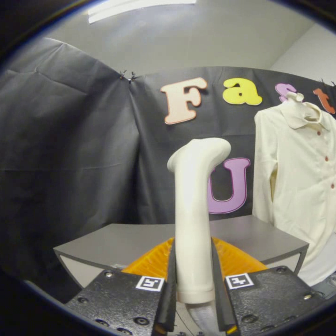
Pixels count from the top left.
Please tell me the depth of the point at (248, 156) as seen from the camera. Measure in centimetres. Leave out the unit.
66.5
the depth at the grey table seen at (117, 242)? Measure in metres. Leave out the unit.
0.323
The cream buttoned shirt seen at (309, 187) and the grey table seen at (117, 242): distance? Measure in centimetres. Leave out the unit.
53.5
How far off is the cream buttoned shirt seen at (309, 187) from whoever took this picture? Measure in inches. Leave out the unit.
11.1
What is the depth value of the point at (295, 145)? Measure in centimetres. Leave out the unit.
31.8
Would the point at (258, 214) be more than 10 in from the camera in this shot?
Yes.
